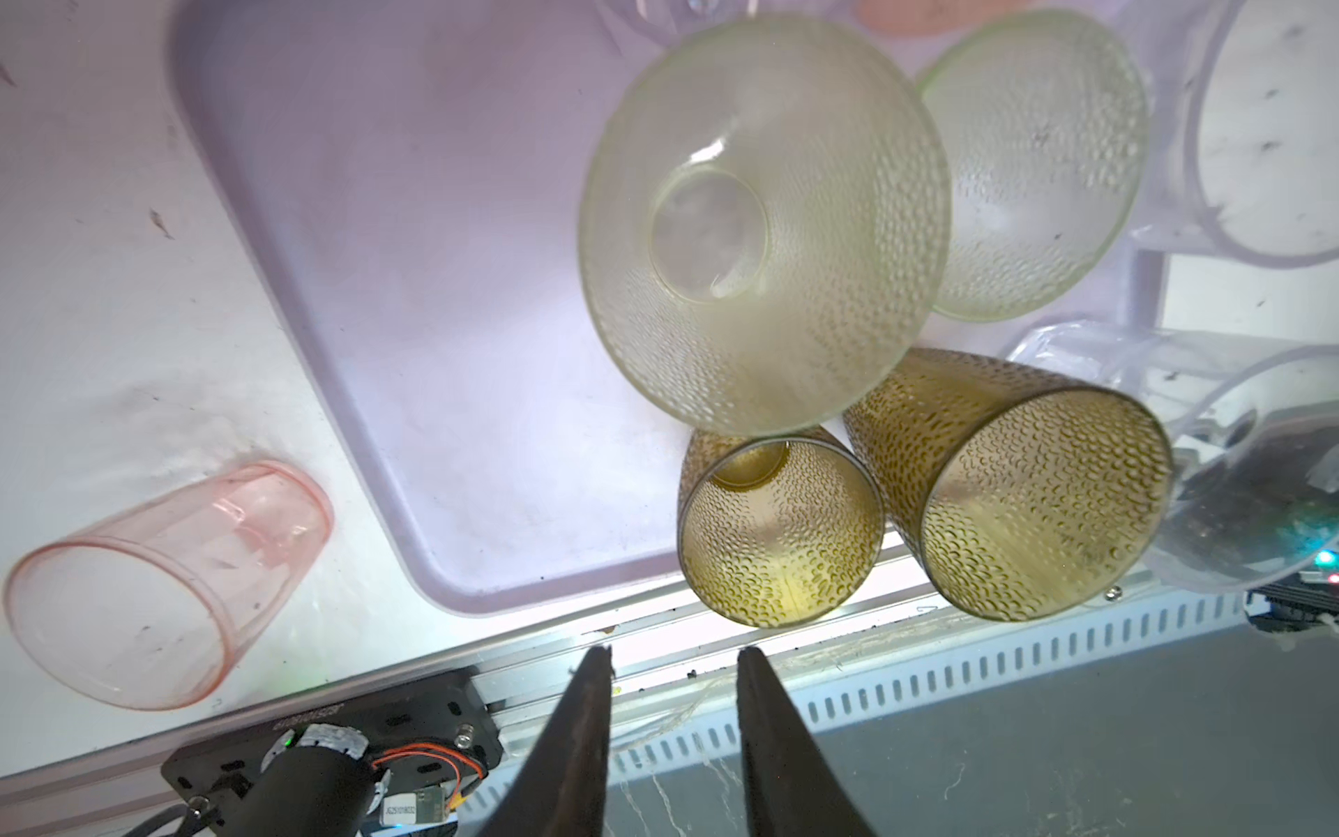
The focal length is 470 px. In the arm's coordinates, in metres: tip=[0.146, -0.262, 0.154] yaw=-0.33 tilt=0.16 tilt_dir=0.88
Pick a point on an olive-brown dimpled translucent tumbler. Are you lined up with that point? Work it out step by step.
Olive-brown dimpled translucent tumbler: pixel (1020, 463)
Going straight down, the gripper lands at: (654, 426)
Gap right in the picture ≈ 0.147 m
Gap up in the picture ≈ 0.001 m
Picture right, in the arm's axes = (cos(yaw), sin(yaw)) = (cos(-0.33), sin(-0.33)) = (0.946, -0.324)
Picture up, in the arm's axes = (-sin(yaw), cos(yaw)) = (0.324, 0.946)
Move = gap right × picture right + gap up × picture up = 0.147 × (0.946, -0.324) + 0.001 × (0.324, 0.946) = (0.139, -0.047) m
Target = tip + move = (0.146, -0.262) + (0.139, -0.047) = (0.285, -0.309) m
Distance to move = √(0.139² + (-0.047)²) = 0.147 m
Lined up (within 0.02 m)? 0.147 ≥ 0.02, so no
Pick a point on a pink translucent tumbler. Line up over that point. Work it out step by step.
Pink translucent tumbler: pixel (132, 652)
Going straight down, the gripper lands at: (654, 426)
Gap right in the picture ≈ -0.214 m
Gap up in the picture ≈ -0.068 m
Picture right, in the arm's axes = (cos(yaw), sin(yaw)) = (cos(-0.33), sin(-0.33)) = (0.946, -0.324)
Picture up, in the arm's axes = (-sin(yaw), cos(yaw)) = (0.324, 0.946)
Move = gap right × picture right + gap up × picture up = -0.214 × (0.946, -0.324) + (-0.068) × (0.324, 0.946) = (-0.224, 0.005) m
Target = tip + move = (0.146, -0.262) + (-0.224, 0.005) = (-0.078, -0.257) m
Distance to move = √((-0.224)² + 0.005²) = 0.224 m
Lined up before the move (within 0.02 m)? 0.224 ≥ 0.02, so no
